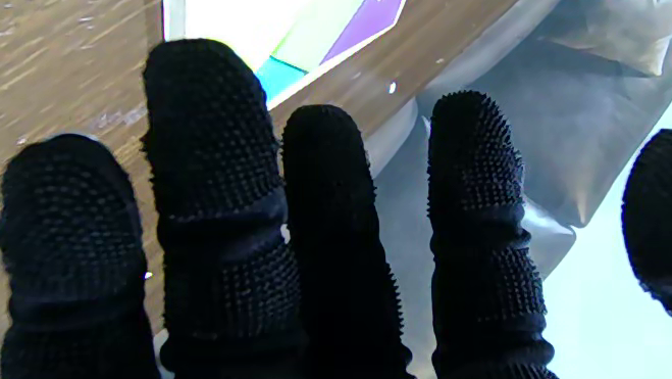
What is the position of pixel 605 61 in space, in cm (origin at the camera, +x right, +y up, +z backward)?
(35.5, 16.9, -73.7)

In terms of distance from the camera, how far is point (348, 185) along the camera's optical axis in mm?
111

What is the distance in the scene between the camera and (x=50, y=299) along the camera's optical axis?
0.075 meters

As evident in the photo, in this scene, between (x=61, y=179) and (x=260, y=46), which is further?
(x=260, y=46)

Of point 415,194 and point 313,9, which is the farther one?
point 415,194

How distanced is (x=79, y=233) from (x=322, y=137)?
0.052m

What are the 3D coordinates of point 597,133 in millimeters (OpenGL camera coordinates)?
(325, 70, -697)

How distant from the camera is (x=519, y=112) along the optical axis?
2.275 feet

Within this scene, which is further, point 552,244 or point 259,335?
point 552,244

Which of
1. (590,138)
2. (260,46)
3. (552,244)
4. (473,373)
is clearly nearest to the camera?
(473,373)

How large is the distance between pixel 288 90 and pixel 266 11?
74 millimetres

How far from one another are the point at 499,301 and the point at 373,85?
1.180ft

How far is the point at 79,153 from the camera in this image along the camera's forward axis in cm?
7.4

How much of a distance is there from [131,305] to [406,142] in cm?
55.4

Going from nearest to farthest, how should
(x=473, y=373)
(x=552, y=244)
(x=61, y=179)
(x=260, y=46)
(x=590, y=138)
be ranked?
(x=61, y=179)
(x=473, y=373)
(x=260, y=46)
(x=552, y=244)
(x=590, y=138)

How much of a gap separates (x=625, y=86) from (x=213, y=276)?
772 millimetres

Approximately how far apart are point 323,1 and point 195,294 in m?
0.197

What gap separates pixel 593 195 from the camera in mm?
657

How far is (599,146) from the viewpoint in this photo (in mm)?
690

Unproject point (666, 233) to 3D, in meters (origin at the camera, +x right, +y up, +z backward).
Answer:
(0.043, -0.006, -0.073)

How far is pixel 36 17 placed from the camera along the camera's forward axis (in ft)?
0.491

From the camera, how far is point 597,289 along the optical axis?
604mm

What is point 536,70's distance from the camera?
0.718 m
